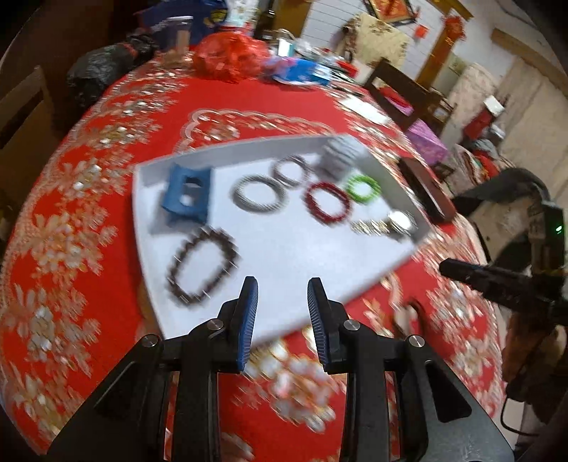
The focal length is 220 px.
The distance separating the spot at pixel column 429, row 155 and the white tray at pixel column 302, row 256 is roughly two hundred thirty centimetres.
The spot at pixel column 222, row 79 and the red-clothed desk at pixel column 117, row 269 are fifty centimetres apart.
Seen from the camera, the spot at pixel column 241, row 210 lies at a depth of twenty-four centimetres.
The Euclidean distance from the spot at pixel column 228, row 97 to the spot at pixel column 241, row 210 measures thirty-one centimetres.
